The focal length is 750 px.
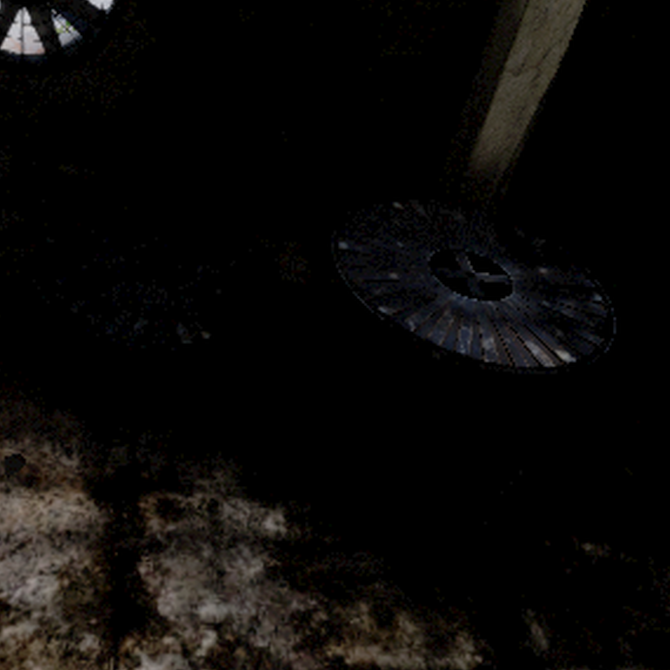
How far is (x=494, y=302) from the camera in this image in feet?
17.7

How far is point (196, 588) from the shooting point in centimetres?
515

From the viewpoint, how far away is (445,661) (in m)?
5.25

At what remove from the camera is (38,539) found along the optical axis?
5.10 metres

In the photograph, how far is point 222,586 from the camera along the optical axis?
5215mm

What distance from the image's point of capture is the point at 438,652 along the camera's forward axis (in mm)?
5290

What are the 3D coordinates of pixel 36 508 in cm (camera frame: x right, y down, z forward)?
(-211, 119, 526)

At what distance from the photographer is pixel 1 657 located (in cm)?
450

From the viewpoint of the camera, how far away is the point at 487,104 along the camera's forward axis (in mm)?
6015

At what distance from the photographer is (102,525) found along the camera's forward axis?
5.31 meters
